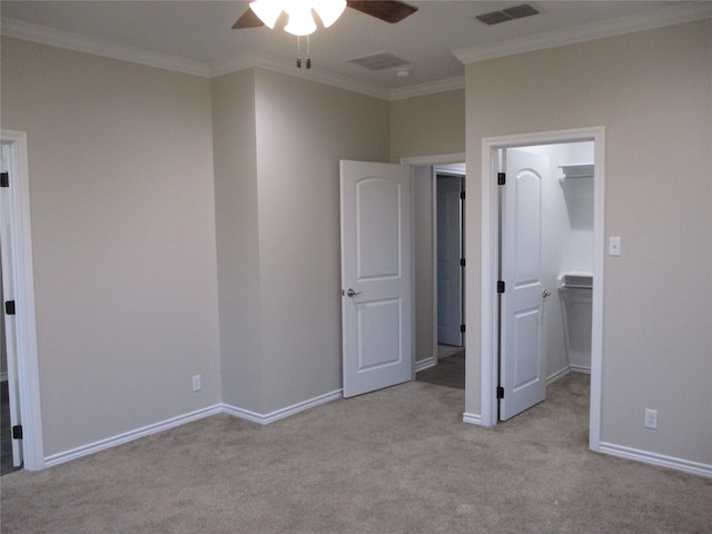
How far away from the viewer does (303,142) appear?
4.42 m

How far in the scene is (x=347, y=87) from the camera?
4762 millimetres

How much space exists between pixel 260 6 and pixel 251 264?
7.28 feet

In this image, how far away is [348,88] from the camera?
4.78 meters

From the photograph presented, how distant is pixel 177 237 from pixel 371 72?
1.89 m

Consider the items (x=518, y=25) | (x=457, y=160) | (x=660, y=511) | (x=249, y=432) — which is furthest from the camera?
(x=457, y=160)

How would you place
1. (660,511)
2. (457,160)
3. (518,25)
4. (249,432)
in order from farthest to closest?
(457,160), (249,432), (518,25), (660,511)

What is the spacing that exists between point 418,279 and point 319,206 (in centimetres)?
147

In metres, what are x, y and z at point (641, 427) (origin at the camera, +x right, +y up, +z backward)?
(1.67, -0.94, -3.50)

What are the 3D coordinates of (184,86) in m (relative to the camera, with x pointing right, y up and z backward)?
(-1.21, 1.27, -4.20)

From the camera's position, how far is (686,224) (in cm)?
326

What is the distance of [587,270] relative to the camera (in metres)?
5.43

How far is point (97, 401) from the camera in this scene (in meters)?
3.79

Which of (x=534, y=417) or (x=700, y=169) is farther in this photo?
(x=534, y=417)

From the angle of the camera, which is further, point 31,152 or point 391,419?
point 391,419

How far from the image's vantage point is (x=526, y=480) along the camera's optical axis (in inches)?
129

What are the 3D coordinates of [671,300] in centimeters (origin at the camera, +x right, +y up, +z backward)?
(176, -19, -334)

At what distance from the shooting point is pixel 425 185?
5.59 m

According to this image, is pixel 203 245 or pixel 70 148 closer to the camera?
pixel 70 148

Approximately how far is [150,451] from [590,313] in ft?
12.7

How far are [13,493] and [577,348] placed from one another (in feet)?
15.0

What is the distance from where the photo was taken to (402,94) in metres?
5.12

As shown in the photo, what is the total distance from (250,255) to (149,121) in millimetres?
1115
